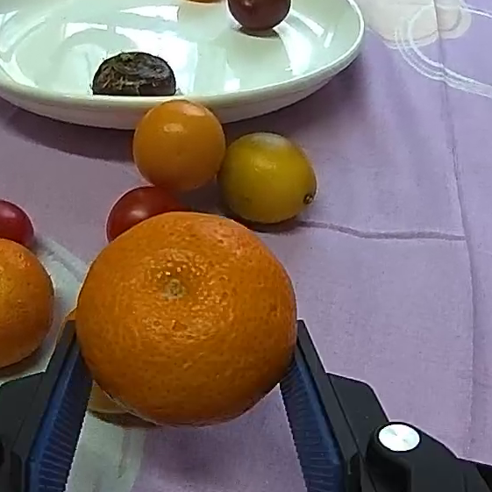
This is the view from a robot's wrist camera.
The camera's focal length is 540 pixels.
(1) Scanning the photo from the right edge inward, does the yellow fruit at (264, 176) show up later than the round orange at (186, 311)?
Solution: No
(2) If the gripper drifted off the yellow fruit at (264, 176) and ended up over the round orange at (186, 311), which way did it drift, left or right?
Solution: Left
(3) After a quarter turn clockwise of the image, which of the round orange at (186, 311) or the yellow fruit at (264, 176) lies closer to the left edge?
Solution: The round orange
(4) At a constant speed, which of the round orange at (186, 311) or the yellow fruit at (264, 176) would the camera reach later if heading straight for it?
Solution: The yellow fruit
